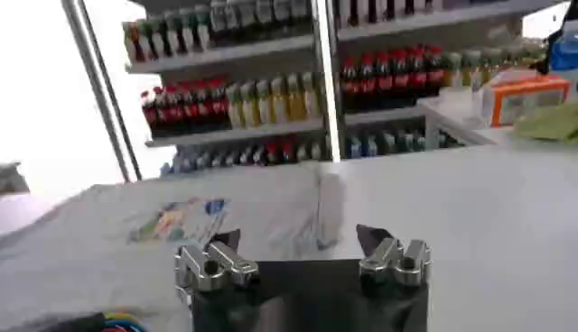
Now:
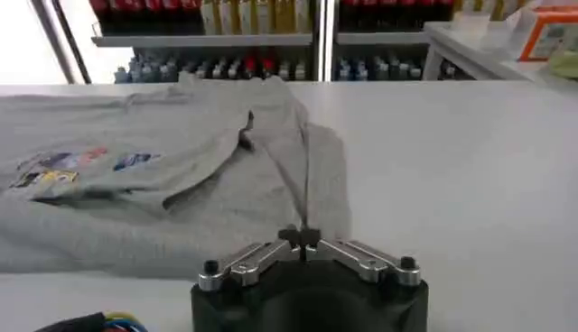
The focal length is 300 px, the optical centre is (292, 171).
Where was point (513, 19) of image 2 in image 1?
[480, 93]
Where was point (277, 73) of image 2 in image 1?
[296, 155]
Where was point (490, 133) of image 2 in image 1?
[445, 193]
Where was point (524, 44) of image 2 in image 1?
[491, 114]
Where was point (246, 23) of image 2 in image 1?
[265, 117]
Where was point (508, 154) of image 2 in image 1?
[454, 210]
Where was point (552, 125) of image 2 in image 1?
[501, 182]
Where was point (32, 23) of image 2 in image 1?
[100, 135]
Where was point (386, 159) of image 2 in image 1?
[353, 221]
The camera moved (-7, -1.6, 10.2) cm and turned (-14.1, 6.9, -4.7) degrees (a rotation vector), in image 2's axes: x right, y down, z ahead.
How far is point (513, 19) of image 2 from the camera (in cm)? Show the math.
Same point in image 1: (480, 93)
Lens distortion: small
With the camera's turn undone = (480, 93) rotated by (14.1, -6.9, 4.7) degrees = (456, 31)
Disparity in x = 456 - 513 = -57 px
Pixels from centre = 456 - 292 = 164 px
Depth = (focal length · move right - pixels from centre · move ahead) / disparity = (300 · (-7) - 164 · 10.2) / (-57) = (-2100 - 1672.8) / (-57) = -3772.8 / (-57) = 66.2 cm
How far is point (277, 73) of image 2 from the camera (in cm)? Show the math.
Same point in image 1: (296, 155)
Lens distortion: small
With the camera's turn undone = (296, 155) rotated by (14.1, -6.9, 4.7) degrees = (263, 77)
Disparity in x = 263 - 277 = -14 px
Pixels from centre = 263 - 292 = -29 px
Depth = (focal length · move right - pixels from centre · move ahead) / disparity = (300 · (-7) - (-29) · 10.2) / (-14) = (-2100 - (-295.8)) / (-14) = -1804.2 / (-14) = 128.9 cm
